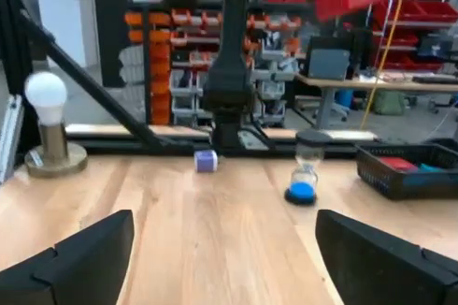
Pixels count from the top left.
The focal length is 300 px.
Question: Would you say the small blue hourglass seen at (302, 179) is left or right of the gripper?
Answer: right

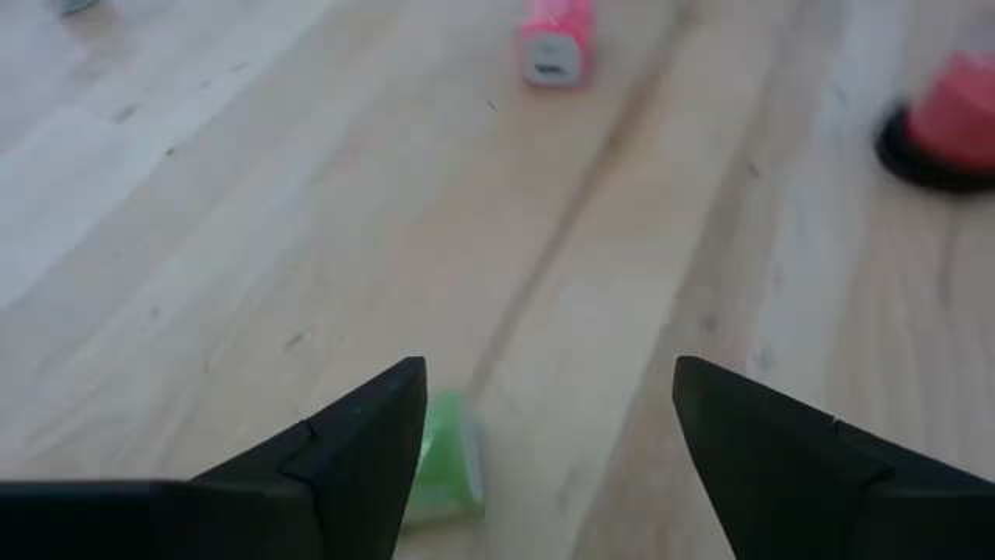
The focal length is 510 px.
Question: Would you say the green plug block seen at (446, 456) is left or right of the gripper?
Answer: left

